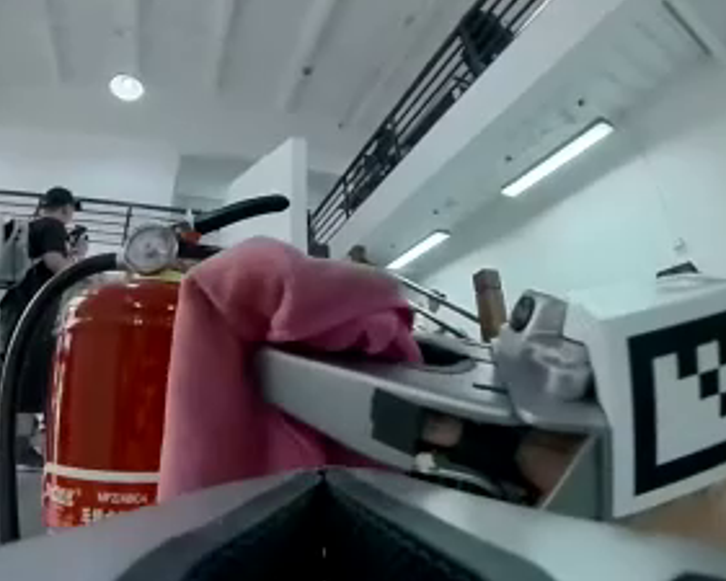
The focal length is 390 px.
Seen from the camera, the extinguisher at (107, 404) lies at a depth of 0.6 feet.
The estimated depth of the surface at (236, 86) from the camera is 21.5 feet.
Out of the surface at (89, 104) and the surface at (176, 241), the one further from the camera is the surface at (89, 104).
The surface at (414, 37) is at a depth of 19.2 feet.
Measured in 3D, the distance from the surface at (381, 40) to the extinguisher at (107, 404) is 23.4 feet.
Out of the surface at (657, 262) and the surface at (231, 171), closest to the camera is the surface at (657, 262).
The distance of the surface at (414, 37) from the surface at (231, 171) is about 13.5 feet.
